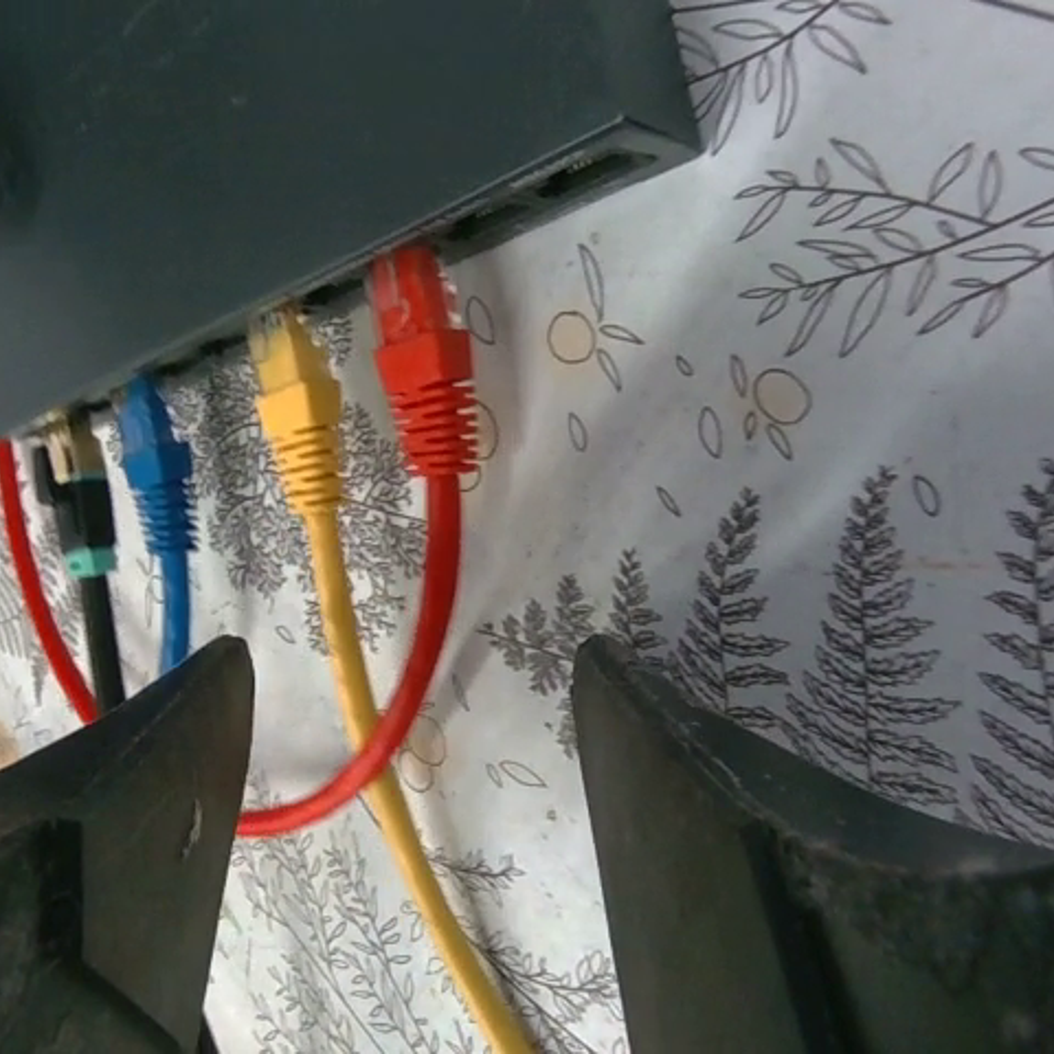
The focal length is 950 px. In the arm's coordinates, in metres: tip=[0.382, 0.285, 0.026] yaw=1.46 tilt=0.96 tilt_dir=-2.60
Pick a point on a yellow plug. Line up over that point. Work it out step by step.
Yellow plug: at (301, 394)
Going straight down, the gripper lands at: (495, 627)
Offset right in the image ≈ -0.026 m
Offset up in the image ≈ 0.040 m
Image right, in the arm's axes = (cos(yaw), sin(yaw)) = (cos(1.46), sin(1.46)) = (0.111, 0.994)
Image up, in the arm's axes = (-sin(yaw), cos(yaw)) = (-0.994, 0.111)
Move = offset right × image right + offset up × image up = -0.026 × (0.111, 0.994) + 0.040 × (-0.994, 0.111) = (-0.043, -0.021) m
Goal = tip + move = (0.382, 0.285) + (-0.043, -0.021) = (0.339, 0.264) m
Distance to move = √((-0.043)² + (-0.021)²) = 0.048 m
Lined up before moving (within 0.02 m)? 0.048 ≥ 0.02, so no
